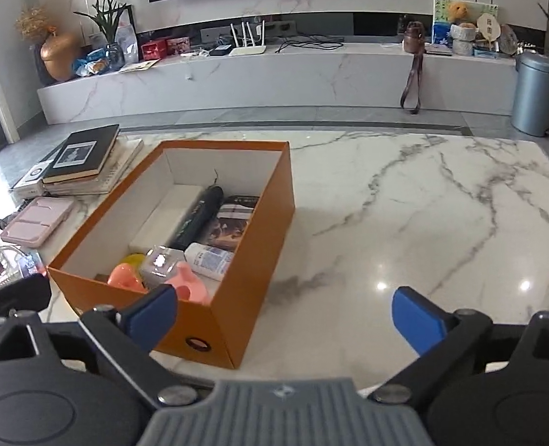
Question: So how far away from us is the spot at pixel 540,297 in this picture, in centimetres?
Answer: 37.6

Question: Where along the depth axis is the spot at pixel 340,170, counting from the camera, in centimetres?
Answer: 64.7

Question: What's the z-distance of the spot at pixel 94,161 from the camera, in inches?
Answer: 26.8

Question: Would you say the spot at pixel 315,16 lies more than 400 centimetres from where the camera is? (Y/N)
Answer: N

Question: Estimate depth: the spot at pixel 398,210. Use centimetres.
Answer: 54.4

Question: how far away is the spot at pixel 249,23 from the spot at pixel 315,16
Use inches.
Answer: 15.1

